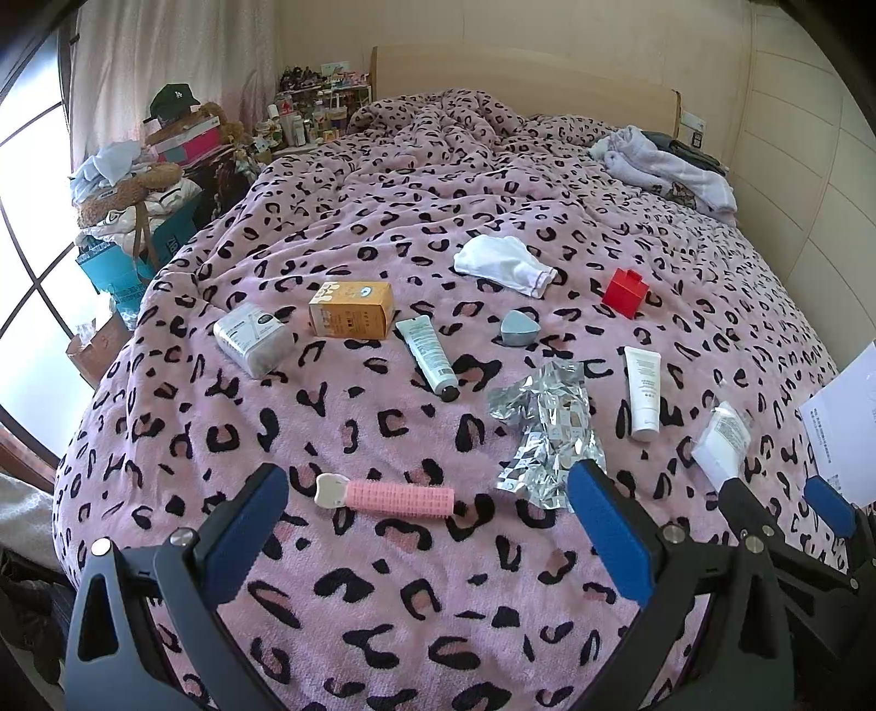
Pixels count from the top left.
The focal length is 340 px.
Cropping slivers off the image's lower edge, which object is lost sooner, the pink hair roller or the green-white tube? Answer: the pink hair roller
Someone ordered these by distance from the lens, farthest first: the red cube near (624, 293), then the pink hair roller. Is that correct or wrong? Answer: correct
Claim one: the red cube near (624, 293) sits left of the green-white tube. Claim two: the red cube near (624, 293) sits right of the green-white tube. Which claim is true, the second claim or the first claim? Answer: the second claim
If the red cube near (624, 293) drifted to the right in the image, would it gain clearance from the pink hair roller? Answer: yes
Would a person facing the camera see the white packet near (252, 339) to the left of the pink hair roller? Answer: no
